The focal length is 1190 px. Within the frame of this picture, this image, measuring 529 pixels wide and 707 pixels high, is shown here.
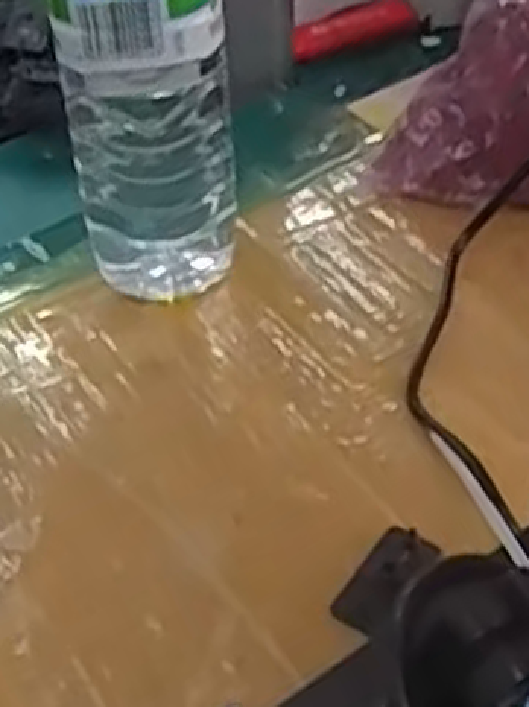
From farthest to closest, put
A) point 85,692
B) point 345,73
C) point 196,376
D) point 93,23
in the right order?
1. point 345,73
2. point 196,376
3. point 93,23
4. point 85,692

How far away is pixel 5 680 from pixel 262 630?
8.1cm

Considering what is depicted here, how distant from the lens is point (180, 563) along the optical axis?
39.1 centimetres

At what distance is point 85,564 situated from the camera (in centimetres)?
38.9

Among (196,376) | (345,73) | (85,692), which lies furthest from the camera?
(345,73)

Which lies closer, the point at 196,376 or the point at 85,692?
the point at 85,692

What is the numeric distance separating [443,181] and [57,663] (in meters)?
0.264

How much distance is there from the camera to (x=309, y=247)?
1.645 feet

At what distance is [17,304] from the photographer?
481 millimetres

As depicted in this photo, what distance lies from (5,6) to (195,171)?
0.211m

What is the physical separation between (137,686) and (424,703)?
0.450ft

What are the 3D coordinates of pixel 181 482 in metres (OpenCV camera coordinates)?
(-0.029, 0.046, 0.419)

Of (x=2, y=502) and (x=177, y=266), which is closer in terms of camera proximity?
(x=2, y=502)

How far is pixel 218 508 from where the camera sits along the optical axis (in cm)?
41.1

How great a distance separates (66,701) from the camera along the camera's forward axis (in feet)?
1.179

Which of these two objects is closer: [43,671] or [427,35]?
[43,671]

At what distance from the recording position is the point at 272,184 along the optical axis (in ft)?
1.750

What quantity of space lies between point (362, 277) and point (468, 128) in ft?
0.258

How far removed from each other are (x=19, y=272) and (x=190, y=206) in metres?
0.087

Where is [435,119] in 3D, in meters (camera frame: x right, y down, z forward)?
(0.073, -0.100, 0.511)

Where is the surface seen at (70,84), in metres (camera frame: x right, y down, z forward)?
(-0.069, -0.096, 0.420)

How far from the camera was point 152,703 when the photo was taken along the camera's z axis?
35.6 centimetres

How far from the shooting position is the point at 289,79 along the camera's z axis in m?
0.589
